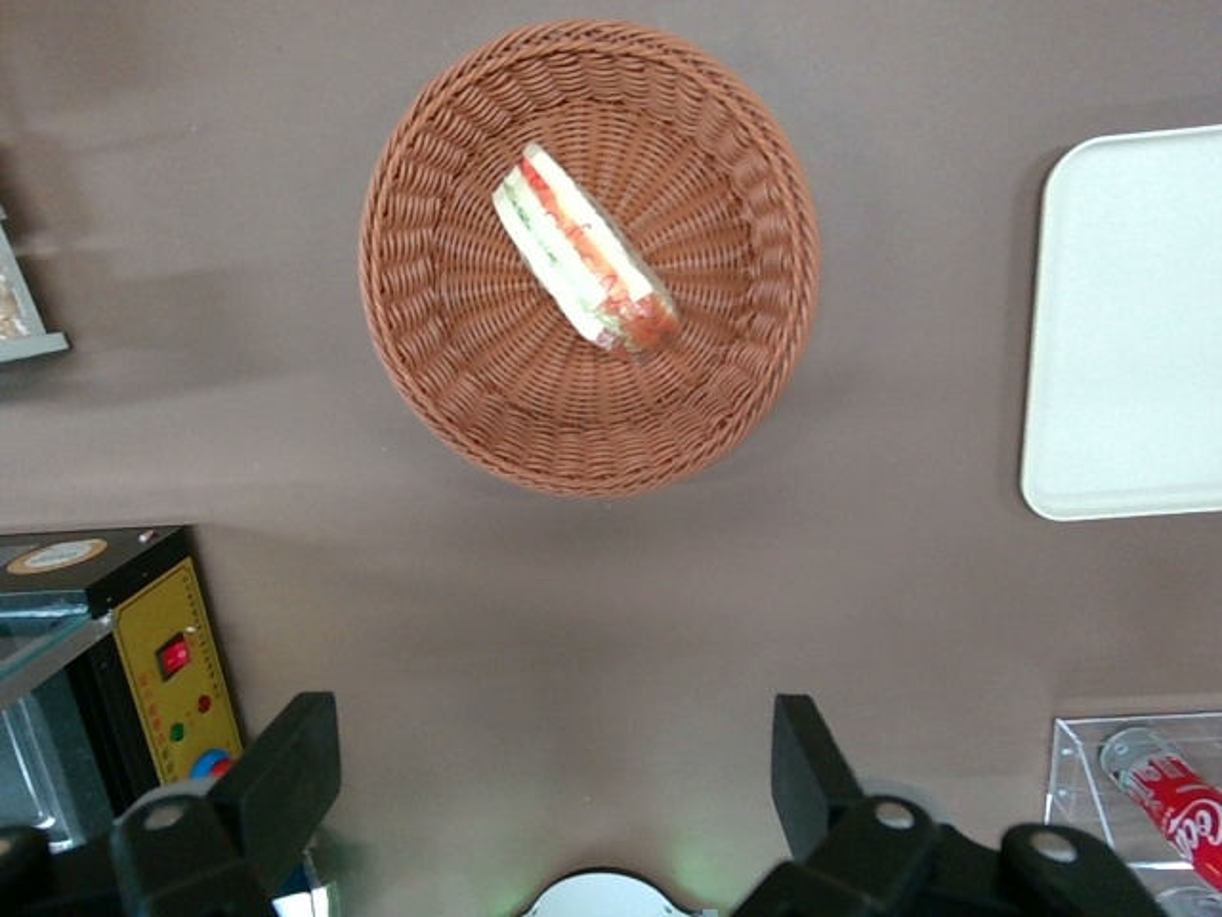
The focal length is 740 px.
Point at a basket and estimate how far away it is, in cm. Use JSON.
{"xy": [461, 383], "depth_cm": 53.0}
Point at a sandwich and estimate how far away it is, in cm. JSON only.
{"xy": [583, 251], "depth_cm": 42.1}
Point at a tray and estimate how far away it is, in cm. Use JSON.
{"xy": [1131, 325], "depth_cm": 51.4}
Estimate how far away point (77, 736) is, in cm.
48.6
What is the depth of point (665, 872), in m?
0.683
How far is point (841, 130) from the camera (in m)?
0.487
